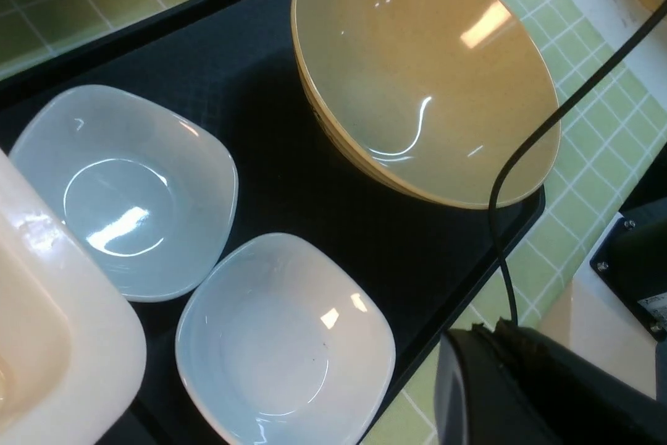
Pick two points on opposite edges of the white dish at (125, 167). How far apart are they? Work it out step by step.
True size: about 13.4 cm
Edge pixels: (65, 91), (212, 267)
Apparent size = sqrt((212 - 65)^2 + (267 - 91)^2) = 229 px
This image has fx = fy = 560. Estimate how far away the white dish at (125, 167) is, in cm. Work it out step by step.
Distance = focal length * true size / apparent size = 560 * 13.4 / 229 = 32.8 cm
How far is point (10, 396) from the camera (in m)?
0.28
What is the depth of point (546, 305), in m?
0.45
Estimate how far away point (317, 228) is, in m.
0.39
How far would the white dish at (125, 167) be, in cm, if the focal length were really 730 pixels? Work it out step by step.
Distance = focal length * true size / apparent size = 730 * 13.4 / 229 = 42.7 cm
